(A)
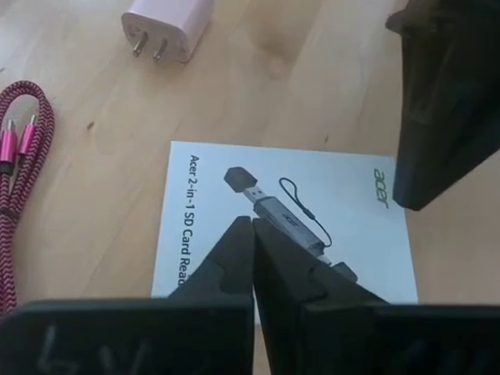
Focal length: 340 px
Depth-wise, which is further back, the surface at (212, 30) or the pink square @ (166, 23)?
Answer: The surface at (212, 30).
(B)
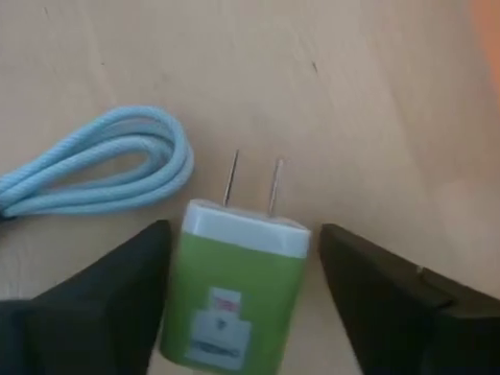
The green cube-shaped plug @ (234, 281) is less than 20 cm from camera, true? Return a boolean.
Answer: True
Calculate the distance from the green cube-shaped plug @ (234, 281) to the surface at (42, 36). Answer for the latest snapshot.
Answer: 9.8 cm.
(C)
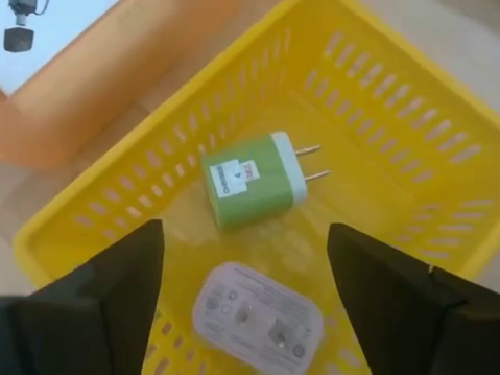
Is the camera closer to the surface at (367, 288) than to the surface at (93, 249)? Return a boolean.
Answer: True
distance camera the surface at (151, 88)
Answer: 18.5 cm.
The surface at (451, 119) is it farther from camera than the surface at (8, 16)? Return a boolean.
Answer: False
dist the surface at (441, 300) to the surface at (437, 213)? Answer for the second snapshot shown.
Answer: 6.1 cm.
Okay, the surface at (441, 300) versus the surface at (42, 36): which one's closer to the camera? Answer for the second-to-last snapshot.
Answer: The surface at (441, 300).
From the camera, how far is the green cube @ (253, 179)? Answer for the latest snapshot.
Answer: 14.9 cm.
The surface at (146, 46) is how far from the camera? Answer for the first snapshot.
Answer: 19.8 cm.
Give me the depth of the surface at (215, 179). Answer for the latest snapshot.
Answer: 14.7 cm.
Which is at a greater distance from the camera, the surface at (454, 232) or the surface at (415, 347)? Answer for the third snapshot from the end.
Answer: The surface at (454, 232).
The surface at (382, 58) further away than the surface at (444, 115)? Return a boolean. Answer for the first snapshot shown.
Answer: True
